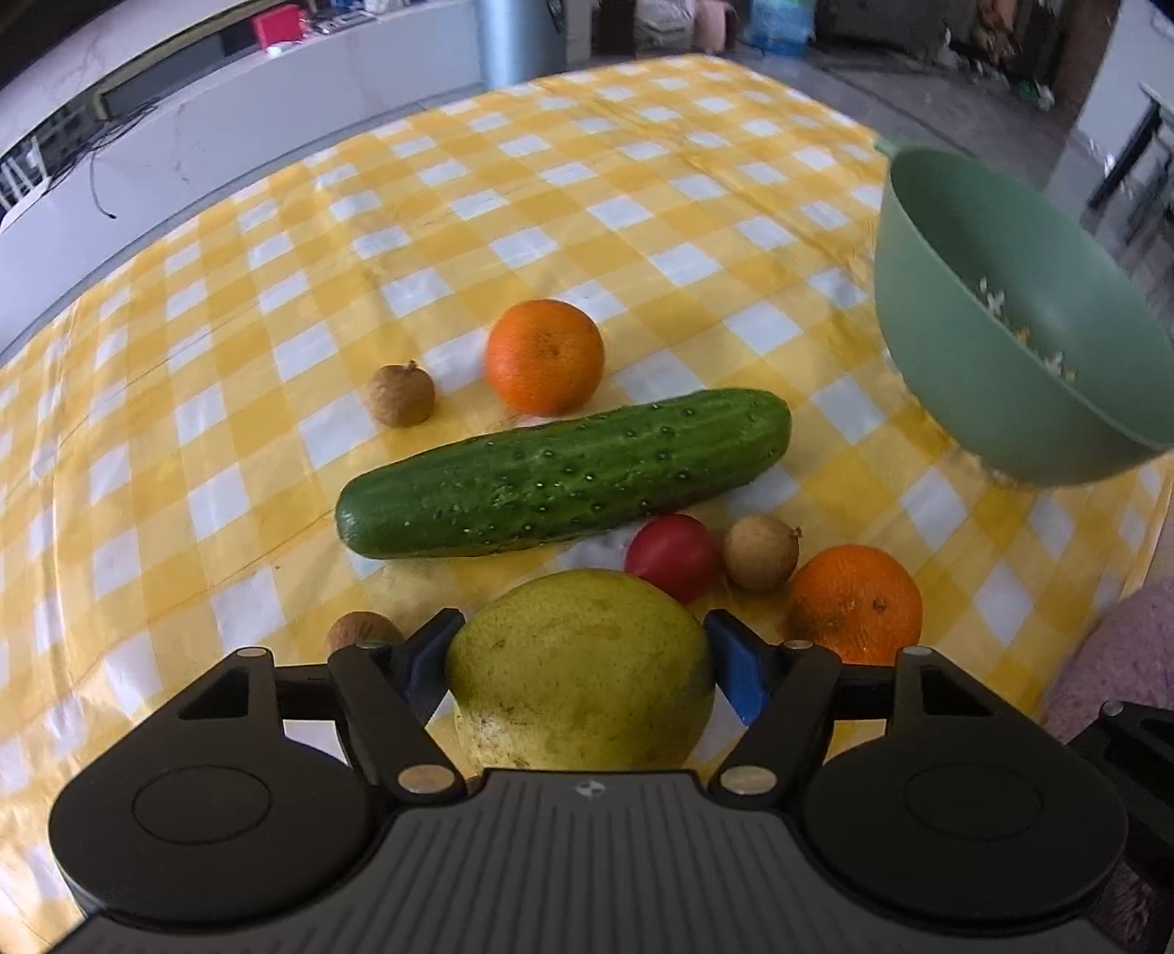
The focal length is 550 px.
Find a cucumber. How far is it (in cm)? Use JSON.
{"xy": [565, 473], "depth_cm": 16.3}
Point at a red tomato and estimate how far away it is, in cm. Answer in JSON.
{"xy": [672, 553], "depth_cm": 16.5}
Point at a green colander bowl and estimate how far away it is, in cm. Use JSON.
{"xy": [976, 344], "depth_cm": 15.5}
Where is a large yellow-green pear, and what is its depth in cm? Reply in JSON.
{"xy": [579, 672], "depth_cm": 10.7}
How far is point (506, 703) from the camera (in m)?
0.108
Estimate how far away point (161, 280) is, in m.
0.267
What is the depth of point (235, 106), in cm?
92.1
